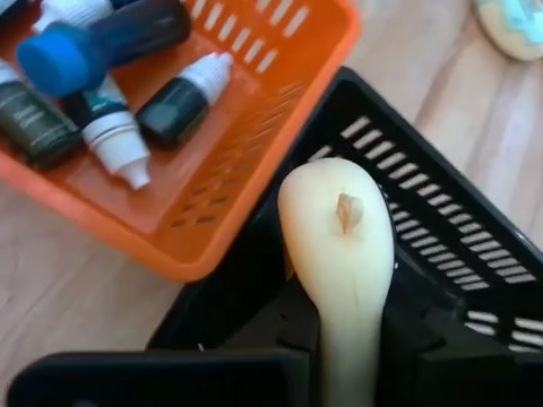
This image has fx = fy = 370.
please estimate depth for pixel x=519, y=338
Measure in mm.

161 mm

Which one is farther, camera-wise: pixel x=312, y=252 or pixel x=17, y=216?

pixel x=17, y=216

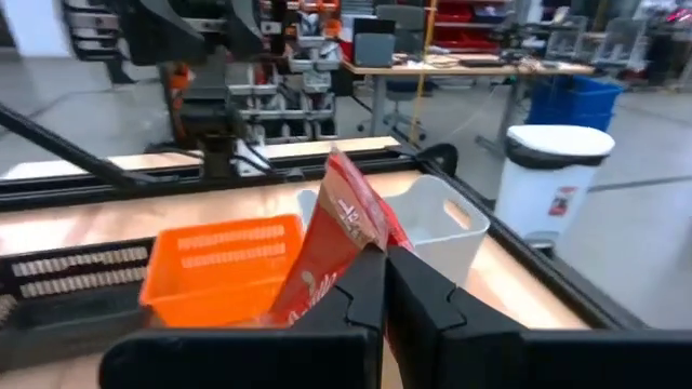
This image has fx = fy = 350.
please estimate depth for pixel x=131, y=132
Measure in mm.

2869 mm

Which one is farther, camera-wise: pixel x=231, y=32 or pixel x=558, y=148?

pixel x=558, y=148

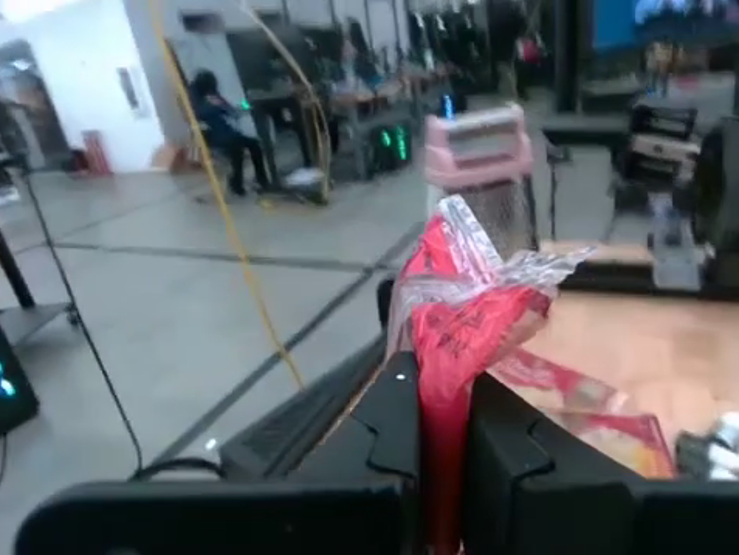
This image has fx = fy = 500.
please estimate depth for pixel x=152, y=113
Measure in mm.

6019 mm

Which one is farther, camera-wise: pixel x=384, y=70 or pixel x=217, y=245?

pixel x=384, y=70

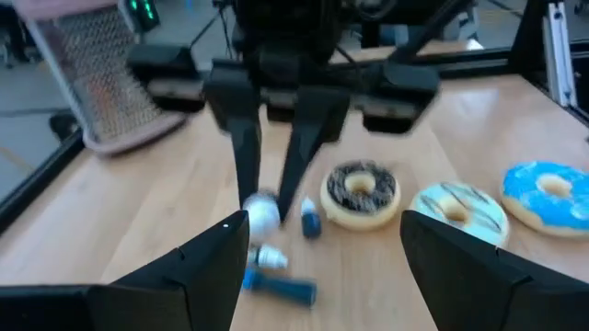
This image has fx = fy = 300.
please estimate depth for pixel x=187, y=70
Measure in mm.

179 mm

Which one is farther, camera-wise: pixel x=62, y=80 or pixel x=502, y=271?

pixel x=62, y=80

